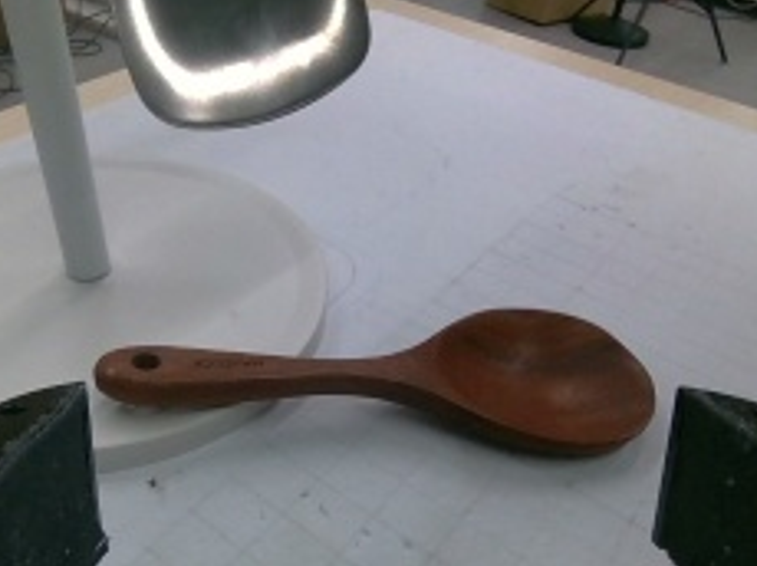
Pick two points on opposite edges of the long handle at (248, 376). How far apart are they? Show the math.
Actual size ≈ 11.2 cm
Edges: (97, 376), (413, 376)
Apparent size = 413 - 97 = 316 px
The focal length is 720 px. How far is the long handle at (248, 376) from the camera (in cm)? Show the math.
Depth = focal length × actual size / apparent size = 720 × 11.2 / 316 = 25.5 cm
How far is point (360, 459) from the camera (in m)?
0.26
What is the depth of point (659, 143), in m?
0.48
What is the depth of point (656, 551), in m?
0.24
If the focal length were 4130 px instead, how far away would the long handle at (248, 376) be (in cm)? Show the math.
Depth = focal length × actual size / apparent size = 4130 × 11.2 / 316 = 146.4 cm
